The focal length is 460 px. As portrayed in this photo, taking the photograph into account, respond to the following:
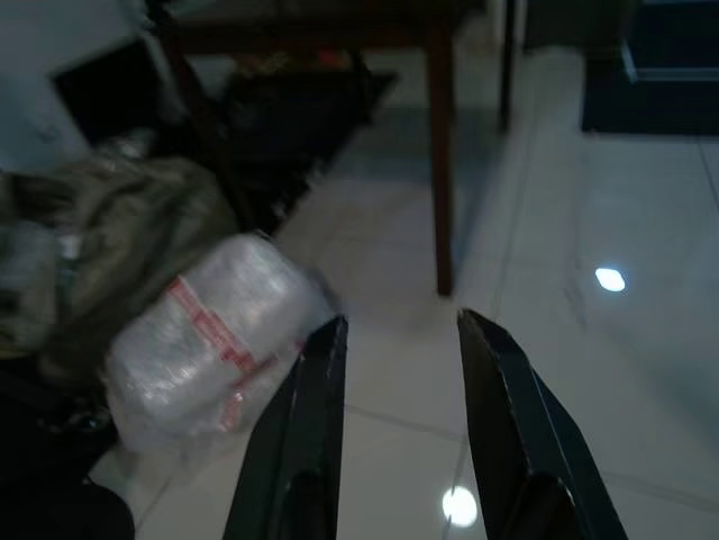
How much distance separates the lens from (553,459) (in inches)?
2.73

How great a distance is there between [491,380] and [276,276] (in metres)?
0.867

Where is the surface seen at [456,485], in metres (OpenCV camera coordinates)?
(0.171, 0.396, 0.830)

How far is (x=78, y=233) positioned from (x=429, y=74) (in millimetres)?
733

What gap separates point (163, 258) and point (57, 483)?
19.79 inches

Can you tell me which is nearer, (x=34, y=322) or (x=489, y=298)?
(x=34, y=322)

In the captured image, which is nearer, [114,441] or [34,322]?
[34,322]

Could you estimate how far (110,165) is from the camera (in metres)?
1.067

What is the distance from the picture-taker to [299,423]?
74mm

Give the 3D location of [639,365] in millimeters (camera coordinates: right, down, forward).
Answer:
(574, 202, 944)

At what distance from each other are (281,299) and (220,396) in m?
0.218

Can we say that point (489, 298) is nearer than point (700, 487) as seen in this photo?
No

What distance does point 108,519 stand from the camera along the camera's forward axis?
86.0 cm

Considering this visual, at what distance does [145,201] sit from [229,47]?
1.155ft

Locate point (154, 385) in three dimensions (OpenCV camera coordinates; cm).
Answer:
(-37.3, 21.2, 82.3)

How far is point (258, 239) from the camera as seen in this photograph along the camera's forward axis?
3.231 feet

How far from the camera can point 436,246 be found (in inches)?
42.00

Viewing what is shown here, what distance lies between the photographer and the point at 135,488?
2.992ft

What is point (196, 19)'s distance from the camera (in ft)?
3.060

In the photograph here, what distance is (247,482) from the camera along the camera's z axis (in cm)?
7.1

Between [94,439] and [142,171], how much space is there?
596 mm
